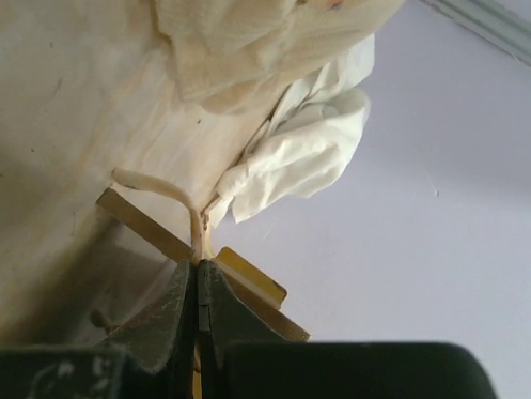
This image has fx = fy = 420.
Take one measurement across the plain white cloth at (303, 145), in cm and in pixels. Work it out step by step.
Real span ~ 26.7 cm
Edges: (251, 216), (373, 52)
Span in pixels = sqrt((373 - 251)**2 + (216 - 52)**2) = 204 px
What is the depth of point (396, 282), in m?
0.581
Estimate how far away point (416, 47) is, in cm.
63.9
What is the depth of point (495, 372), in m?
0.557
